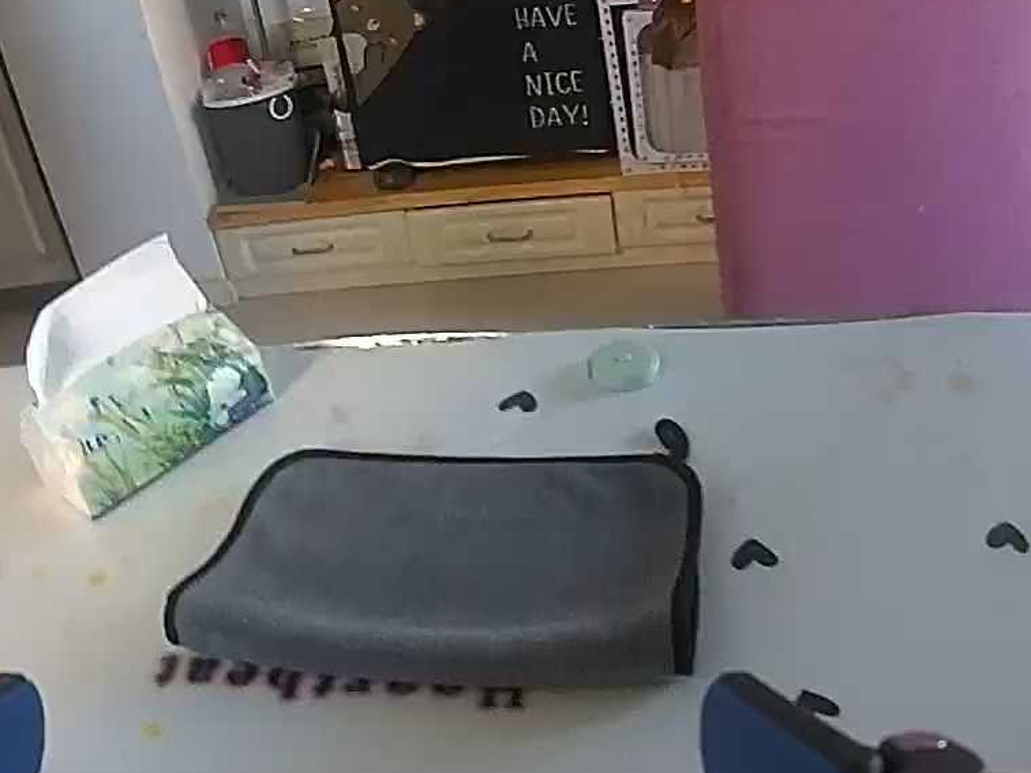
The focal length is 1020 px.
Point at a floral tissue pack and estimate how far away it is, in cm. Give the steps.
Location: (142, 374)
Edges: (25, 443), (219, 312)
Size in pixels = √((219 - 25)² + (443 - 312)²) = 234 px
Physical size ≈ 17.3 cm
Depth = focal length × physical size / size in pixels = 1020 × 17.3 / 234 = 75.4 cm
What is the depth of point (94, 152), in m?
2.390
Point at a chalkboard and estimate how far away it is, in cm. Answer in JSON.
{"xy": [498, 66], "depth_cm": 212.1}
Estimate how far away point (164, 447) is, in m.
0.714
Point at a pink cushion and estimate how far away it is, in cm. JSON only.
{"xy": [885, 115], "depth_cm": 166.9}
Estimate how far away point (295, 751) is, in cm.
50.6
